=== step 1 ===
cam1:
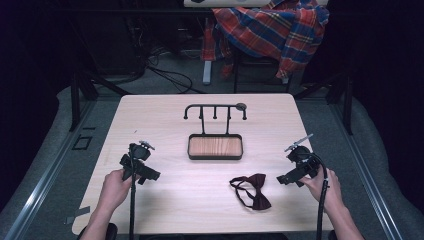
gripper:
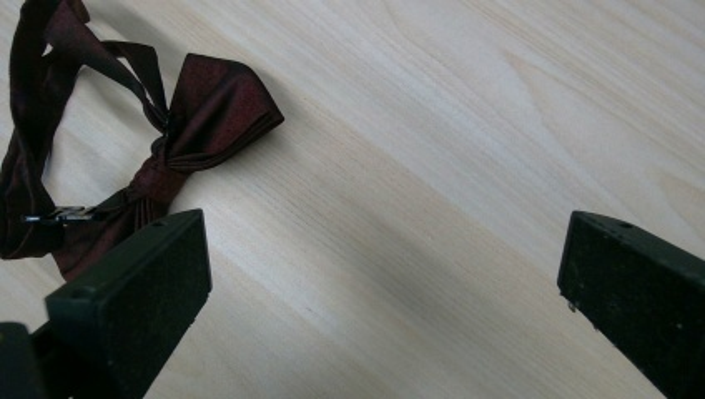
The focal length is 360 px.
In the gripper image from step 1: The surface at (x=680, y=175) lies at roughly 16 centimeters from the camera.
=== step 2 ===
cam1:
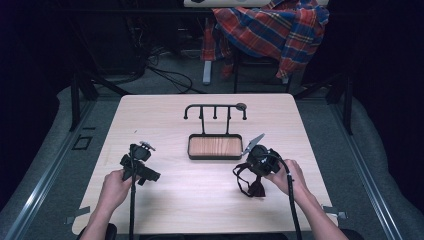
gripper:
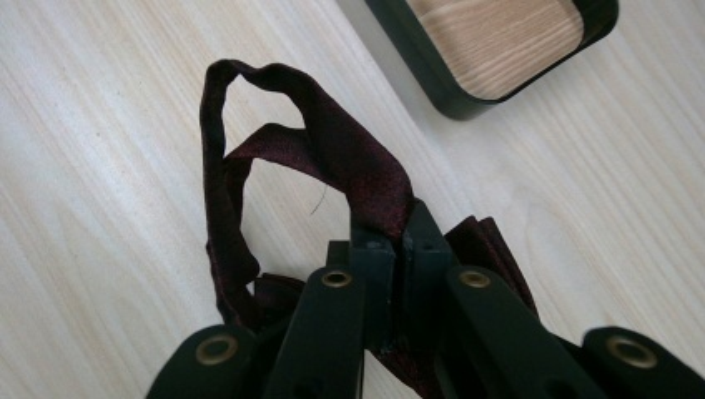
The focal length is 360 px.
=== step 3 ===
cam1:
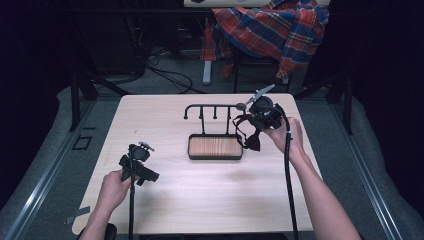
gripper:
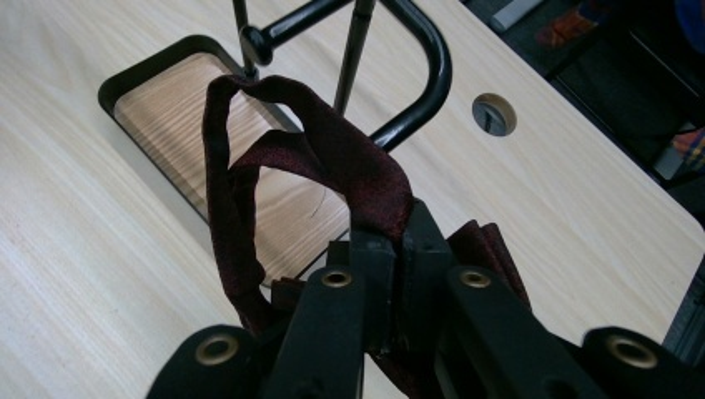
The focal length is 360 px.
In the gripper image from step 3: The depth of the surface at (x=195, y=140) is 28 centimeters.
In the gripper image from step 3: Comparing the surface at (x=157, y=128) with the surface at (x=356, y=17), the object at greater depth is the surface at (x=157, y=128).
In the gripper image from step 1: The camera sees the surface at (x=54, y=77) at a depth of 17 centimeters.
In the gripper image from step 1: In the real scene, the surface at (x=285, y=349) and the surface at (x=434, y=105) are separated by 13 centimeters, point to point.
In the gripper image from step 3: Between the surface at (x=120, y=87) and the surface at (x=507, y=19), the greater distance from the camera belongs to the surface at (x=507, y=19).
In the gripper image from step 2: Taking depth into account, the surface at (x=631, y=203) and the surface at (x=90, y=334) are 28 centimeters apart.
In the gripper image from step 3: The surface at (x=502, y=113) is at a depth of 38 centimeters.
